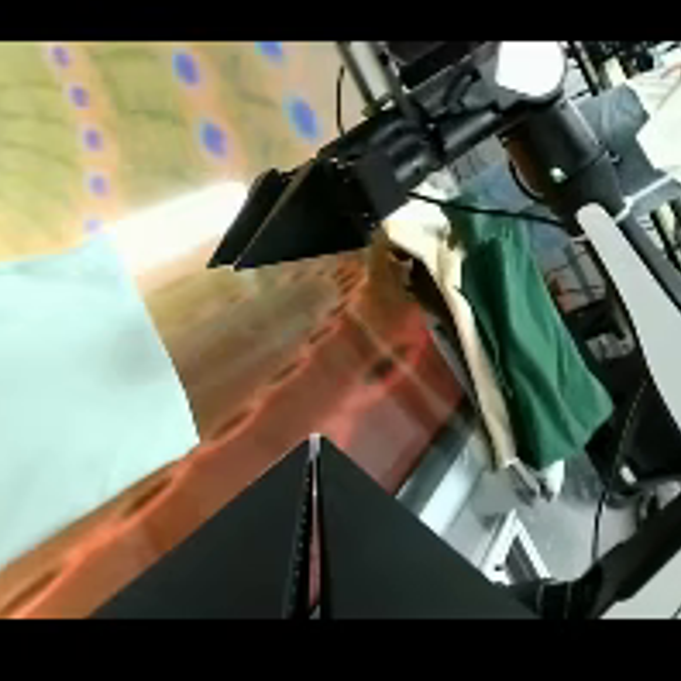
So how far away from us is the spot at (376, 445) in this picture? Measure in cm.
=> 81.9 cm.
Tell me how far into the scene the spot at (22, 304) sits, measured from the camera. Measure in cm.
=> 52.8 cm.
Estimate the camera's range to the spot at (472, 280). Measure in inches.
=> 37.4 in.
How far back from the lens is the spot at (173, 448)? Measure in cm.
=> 59.7 cm.
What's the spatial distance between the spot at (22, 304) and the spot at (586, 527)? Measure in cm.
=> 91.1 cm.
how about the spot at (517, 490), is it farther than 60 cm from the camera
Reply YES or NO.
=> YES.
